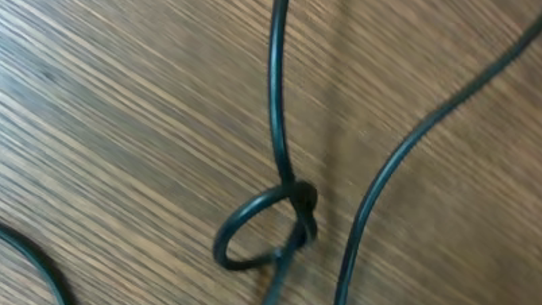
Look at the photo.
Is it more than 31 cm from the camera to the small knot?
no
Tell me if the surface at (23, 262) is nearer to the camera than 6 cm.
no
